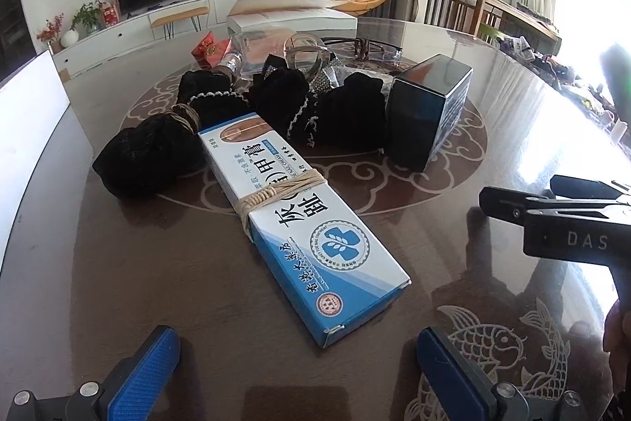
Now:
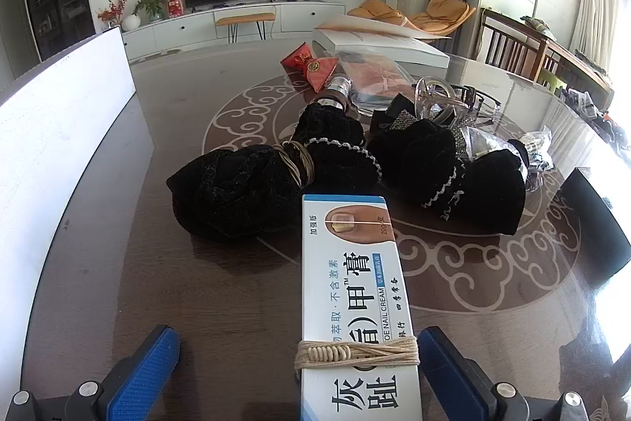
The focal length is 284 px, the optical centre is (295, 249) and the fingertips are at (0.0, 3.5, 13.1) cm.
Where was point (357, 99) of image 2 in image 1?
[245, 69]
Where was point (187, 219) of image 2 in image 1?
[115, 187]
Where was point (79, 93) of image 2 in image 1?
[20, 113]
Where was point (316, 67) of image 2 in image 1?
[213, 50]
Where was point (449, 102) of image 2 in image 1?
[312, 50]
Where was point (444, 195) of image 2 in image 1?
[298, 123]
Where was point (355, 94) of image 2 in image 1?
[244, 65]
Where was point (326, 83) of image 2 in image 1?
[219, 62]
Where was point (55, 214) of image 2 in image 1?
[11, 212]
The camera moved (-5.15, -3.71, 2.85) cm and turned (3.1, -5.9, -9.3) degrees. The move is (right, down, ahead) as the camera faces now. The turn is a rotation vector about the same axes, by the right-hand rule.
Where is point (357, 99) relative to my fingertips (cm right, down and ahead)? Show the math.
Match in image 1: (245, 69)
Lens distortion: too large to triangulate
Estimated depth: about 22.4 cm
Right of the camera: about 5.5 cm
Down from the camera: about -13.5 cm
Offset = (right, down, depth) - fingertips = (5.5, -13.5, 22.4) - (0.0, 3.5, 13.1) = (5.5, -17.0, 9.3) cm
Between the fingers? no
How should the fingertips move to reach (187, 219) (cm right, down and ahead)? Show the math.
Match in image 1: (115, 187)
Lens distortion: too large to triangulate
Estimated depth: about 13.8 cm
Right of the camera: about -5.6 cm
Down from the camera: about -1.6 cm
Offset = (right, down, depth) - fingertips = (-5.6, -1.6, 13.8) - (0.0, 3.5, 13.1) = (-5.6, -5.1, 0.7) cm
Between the fingers? no
